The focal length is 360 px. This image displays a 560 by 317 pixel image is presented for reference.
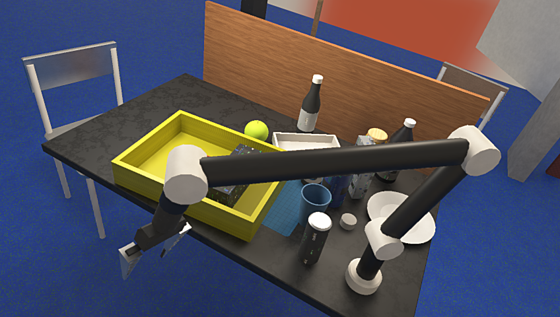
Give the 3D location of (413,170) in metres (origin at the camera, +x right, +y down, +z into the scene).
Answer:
(0.451, 0.041, 1.217)

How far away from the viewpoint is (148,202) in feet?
3.03

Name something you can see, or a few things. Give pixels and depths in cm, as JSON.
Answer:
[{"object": "cylinder", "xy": [348, 221], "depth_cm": 95.6}, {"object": "can", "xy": [314, 238], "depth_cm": 79.1}, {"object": "cup", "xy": [314, 197], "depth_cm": 95.0}, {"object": "bottle", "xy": [310, 107], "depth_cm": 116.4}]

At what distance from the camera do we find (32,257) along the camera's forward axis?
175.3 centimetres

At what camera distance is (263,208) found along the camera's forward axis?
0.88m

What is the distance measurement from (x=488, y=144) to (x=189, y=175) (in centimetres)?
47.3

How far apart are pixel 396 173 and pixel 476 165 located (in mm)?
526

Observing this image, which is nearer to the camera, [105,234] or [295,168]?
[295,168]

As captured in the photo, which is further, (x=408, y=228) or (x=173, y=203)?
(x=408, y=228)

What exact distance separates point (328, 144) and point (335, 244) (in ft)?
1.40

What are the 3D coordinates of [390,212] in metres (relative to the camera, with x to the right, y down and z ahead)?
(0.319, 0.155, 1.036)

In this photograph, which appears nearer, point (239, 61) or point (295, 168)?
point (295, 168)

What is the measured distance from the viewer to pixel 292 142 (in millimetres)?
1224

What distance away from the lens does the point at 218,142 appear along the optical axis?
3.715 ft

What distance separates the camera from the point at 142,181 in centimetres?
90.4

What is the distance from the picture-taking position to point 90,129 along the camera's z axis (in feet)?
3.64

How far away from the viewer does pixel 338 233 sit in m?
0.95

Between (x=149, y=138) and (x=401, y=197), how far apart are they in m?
0.76
